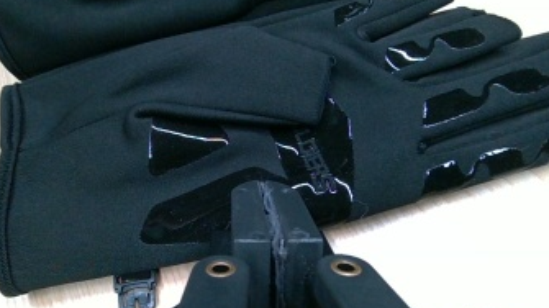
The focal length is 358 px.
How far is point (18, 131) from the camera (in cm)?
13.5
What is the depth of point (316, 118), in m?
0.133
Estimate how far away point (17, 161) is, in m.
0.126
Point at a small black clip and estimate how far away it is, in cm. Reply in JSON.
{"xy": [133, 287], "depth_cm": 10.7}
